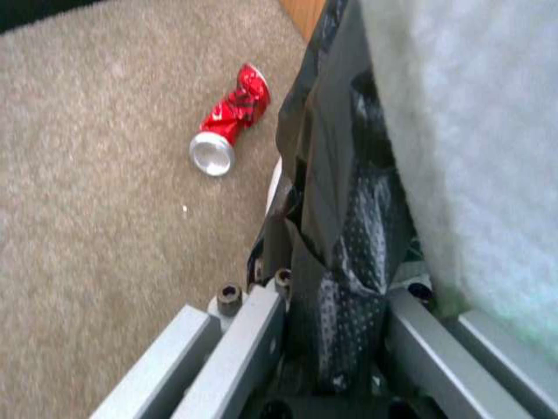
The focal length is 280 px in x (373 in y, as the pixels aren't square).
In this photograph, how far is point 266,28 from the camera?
468 mm

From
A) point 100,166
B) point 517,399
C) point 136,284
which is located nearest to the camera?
point 517,399

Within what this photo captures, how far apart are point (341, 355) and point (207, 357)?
3.6 cm

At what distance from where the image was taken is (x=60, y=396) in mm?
264

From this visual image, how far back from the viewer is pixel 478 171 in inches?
2.48

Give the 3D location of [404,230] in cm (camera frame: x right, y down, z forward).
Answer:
(3.2, 0.4, 7.3)

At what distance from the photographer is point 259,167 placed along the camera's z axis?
383mm

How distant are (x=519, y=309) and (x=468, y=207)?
0.030 metres

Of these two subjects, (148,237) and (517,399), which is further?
(148,237)

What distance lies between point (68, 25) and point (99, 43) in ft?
0.155

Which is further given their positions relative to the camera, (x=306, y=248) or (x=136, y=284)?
(x=136, y=284)

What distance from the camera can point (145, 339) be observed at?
0.292 m

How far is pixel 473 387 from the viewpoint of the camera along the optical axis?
6.1 centimetres

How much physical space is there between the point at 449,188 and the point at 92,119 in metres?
0.410

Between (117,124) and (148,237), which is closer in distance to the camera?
(148,237)

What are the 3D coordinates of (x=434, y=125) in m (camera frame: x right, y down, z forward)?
(0.034, -0.014, 0.062)

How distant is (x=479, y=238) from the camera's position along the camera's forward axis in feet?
0.229

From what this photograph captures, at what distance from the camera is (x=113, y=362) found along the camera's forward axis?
0.280 m

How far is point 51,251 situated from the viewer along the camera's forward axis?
0.301 meters

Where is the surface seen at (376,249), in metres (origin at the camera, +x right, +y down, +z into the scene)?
(0.024, 0.008, 0.069)

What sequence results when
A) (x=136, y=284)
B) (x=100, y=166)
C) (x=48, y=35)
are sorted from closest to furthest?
(x=136, y=284)
(x=100, y=166)
(x=48, y=35)

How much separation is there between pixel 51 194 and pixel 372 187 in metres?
0.377
